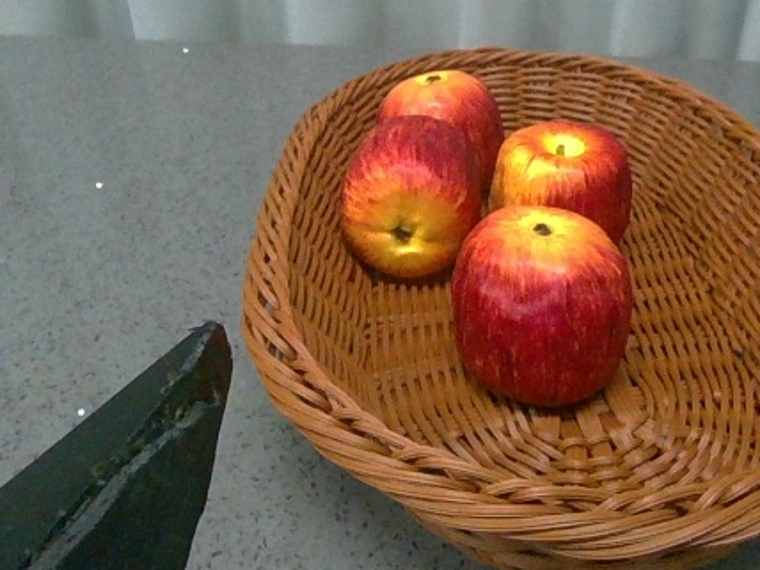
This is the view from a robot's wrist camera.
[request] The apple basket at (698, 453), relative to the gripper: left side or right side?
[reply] right
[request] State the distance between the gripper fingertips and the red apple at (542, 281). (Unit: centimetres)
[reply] ~14.5 cm
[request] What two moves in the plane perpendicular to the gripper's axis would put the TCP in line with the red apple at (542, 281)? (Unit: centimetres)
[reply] 2.2 cm right / 8.2 cm down
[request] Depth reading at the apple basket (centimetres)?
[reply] ~24.7 cm
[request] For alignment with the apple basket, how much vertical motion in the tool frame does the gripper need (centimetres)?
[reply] 13.6 cm down
